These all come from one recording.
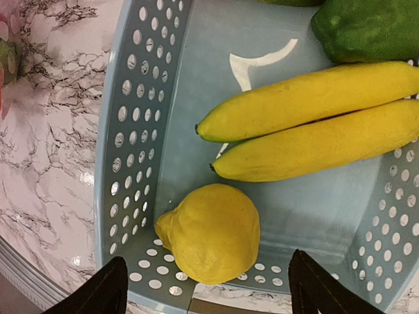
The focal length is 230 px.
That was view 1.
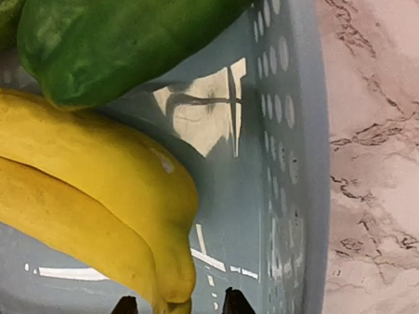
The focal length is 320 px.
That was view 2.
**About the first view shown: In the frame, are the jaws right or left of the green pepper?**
left

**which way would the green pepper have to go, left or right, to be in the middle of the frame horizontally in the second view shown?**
right

